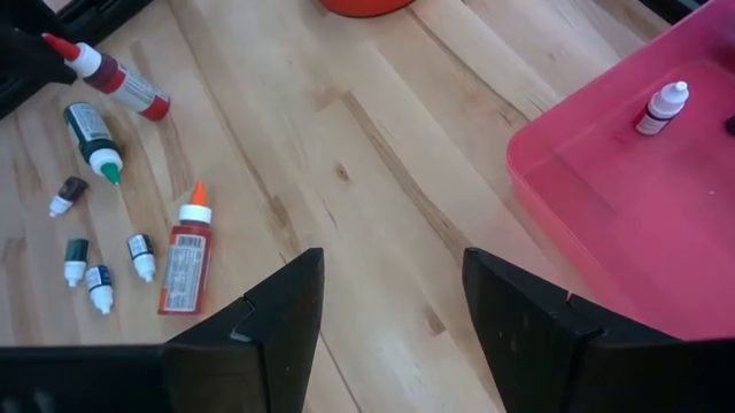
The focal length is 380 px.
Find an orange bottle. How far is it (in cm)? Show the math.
Location: (190, 242)
Edge pixels: (179, 313), (200, 180)
Size in pixels = sqrt((200 - 179)^2 + (313 - 180)^2) = 135 px
Actual size ≈ 12.0 cm
Depth = focal length * actual size / size in pixels = 380 * 12.0 / 135 = 33.8 cm
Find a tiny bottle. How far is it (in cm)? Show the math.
Location: (664, 107)
Edge pixels: (639, 131), (686, 84)
Size in pixels = sqrt((686 - 639)^2 + (131 - 84)^2) = 66 px
Actual size ≈ 4.3 cm
Depth = focal length * actual size / size in pixels = 380 * 4.3 / 66 = 24.8 cm
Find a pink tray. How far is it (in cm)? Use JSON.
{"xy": [626, 194], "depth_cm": 26.1}
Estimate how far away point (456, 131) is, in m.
0.311
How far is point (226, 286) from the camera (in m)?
0.333
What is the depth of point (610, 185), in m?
0.266
